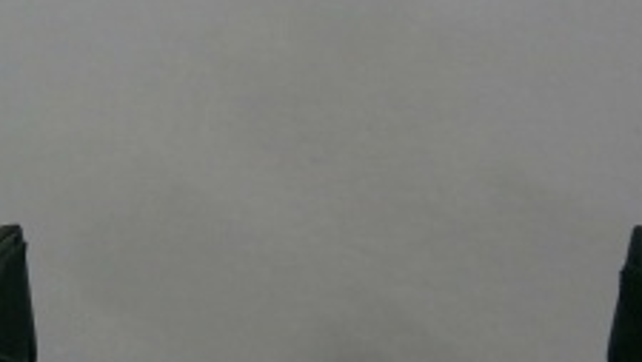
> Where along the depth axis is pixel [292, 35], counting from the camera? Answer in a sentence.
The z-distance from the camera to pixel [292, 35] is 202mm.
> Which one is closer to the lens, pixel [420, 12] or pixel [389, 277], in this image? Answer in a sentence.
In the depth comparison of pixel [420, 12] and pixel [389, 277], the closer one is pixel [389, 277].
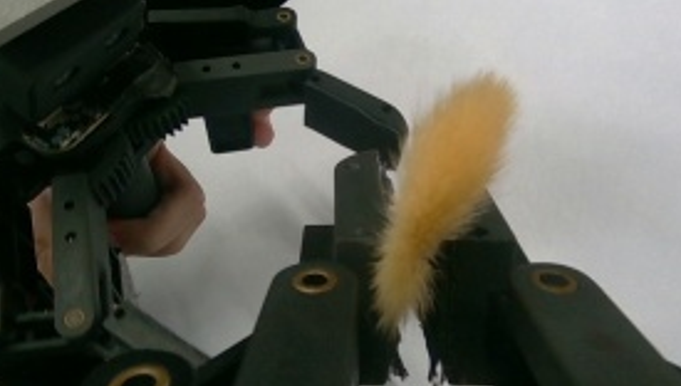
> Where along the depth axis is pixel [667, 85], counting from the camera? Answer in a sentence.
The z-distance from the camera to pixel [667, 85] is 236mm.
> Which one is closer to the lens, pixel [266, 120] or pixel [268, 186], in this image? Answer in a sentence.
In the depth comparison of pixel [266, 120] and pixel [268, 186], the closer one is pixel [266, 120].
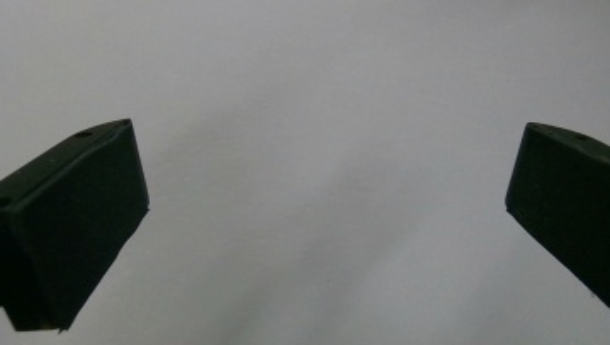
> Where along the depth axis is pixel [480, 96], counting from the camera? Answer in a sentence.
The z-distance from the camera to pixel [480, 96] is 214mm.
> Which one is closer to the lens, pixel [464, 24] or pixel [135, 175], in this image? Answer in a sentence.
In the depth comparison of pixel [464, 24] and pixel [135, 175], the closer one is pixel [135, 175].
